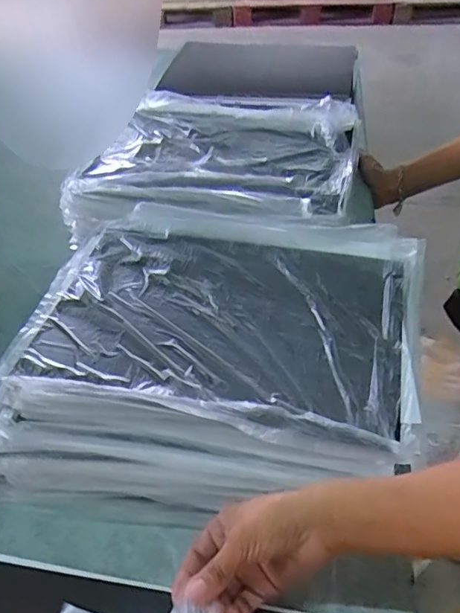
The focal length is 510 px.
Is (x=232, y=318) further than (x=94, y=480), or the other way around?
(x=232, y=318)

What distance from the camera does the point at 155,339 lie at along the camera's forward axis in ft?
1.753

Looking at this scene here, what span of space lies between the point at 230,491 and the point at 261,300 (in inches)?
8.08

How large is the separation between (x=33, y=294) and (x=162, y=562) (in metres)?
0.412

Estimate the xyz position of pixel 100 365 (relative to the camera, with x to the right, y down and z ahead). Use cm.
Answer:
(-13.0, 5.9, 51.3)

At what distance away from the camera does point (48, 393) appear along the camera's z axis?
48.0 centimetres

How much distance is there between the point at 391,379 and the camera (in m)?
0.492

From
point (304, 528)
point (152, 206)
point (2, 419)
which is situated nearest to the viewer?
point (304, 528)

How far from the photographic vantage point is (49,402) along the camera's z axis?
48.1cm

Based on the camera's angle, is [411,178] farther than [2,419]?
Yes

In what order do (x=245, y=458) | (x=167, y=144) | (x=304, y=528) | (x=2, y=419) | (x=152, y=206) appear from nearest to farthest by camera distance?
(x=304, y=528)
(x=245, y=458)
(x=2, y=419)
(x=152, y=206)
(x=167, y=144)

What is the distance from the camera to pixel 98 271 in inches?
23.99

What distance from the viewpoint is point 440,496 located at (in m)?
0.347

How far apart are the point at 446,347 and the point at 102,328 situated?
0.784 m

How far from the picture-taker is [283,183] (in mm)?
691

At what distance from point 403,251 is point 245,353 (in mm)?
239

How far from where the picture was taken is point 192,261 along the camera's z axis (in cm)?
61.7

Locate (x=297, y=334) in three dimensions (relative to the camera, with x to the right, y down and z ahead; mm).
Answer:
(70, 29, 531)

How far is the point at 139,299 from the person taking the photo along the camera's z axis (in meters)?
0.579

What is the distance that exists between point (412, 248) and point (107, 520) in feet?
1.448

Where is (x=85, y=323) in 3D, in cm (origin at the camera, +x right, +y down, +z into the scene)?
(-15.7, 1.8, 55.5)

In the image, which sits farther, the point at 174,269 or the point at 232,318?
the point at 174,269

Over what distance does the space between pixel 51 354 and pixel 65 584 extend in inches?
8.50
